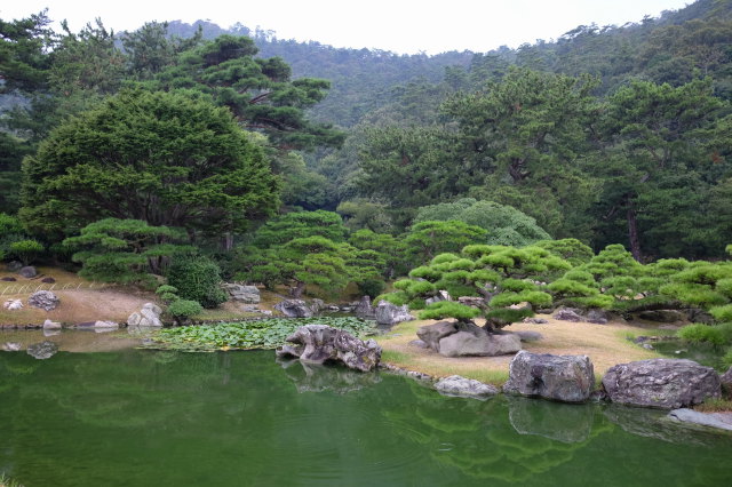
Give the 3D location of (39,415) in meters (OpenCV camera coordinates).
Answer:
(-4.35, 2.29, 6.36)

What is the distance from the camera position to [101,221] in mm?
15727

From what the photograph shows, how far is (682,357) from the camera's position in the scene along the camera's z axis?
35.8ft

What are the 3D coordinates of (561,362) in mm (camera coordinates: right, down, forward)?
(3110, 1906, 7613)

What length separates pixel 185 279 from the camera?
54.4 feet

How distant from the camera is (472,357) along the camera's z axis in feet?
32.9

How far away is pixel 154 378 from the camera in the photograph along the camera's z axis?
8.69m

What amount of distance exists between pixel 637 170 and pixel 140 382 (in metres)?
29.4

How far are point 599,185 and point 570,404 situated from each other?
23057mm

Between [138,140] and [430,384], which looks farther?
[138,140]

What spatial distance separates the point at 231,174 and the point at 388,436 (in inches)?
541

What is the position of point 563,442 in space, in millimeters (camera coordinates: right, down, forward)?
(2467, 2496, 5969)

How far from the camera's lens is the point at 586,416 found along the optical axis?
22.8 ft

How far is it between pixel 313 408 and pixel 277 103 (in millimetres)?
22512

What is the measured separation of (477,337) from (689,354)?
5342 mm

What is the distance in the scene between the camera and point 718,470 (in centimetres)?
508

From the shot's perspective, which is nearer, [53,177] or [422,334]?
[422,334]

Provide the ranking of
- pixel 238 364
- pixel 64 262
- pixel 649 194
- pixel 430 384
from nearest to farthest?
pixel 430 384, pixel 238 364, pixel 64 262, pixel 649 194

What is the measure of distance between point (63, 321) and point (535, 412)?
13673mm

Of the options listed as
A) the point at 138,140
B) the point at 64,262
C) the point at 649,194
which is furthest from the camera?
the point at 649,194

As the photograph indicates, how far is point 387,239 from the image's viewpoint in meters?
23.1

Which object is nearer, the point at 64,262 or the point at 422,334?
the point at 422,334

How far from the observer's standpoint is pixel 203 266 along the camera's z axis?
1698 cm
